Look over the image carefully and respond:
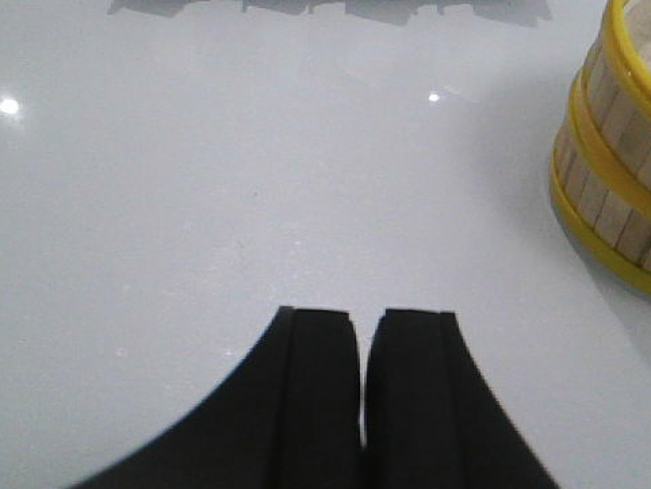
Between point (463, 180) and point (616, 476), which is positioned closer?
point (616, 476)

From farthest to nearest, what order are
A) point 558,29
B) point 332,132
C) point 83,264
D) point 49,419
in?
point 558,29
point 332,132
point 83,264
point 49,419

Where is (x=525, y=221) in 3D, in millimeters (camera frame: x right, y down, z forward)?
(130, -15, 425)

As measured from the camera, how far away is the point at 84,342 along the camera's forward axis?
1.223 feet

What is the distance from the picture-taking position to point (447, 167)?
18.16 inches

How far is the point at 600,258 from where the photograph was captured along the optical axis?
396 mm

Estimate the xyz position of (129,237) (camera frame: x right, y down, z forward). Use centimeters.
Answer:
(-12.2, -0.5, 42.3)

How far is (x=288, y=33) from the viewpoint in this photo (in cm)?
58.2

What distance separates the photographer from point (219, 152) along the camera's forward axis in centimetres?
47.7

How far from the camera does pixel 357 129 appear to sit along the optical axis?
49.2cm

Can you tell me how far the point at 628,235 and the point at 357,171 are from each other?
7.12 inches

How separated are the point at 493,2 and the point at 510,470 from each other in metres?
0.61

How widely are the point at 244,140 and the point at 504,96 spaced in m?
0.21

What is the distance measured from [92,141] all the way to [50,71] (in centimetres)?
10.4

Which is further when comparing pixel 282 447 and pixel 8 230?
pixel 8 230

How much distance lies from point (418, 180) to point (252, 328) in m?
0.16

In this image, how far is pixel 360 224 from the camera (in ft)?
1.40

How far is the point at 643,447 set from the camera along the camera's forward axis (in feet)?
1.06

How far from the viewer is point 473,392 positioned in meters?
0.09

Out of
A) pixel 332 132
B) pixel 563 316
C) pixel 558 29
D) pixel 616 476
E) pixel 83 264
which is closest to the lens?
pixel 616 476

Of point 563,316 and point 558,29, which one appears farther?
point 558,29

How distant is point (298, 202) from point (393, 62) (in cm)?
18.2

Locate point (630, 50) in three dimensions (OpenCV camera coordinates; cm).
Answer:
(15.5, -9.8, 32.6)
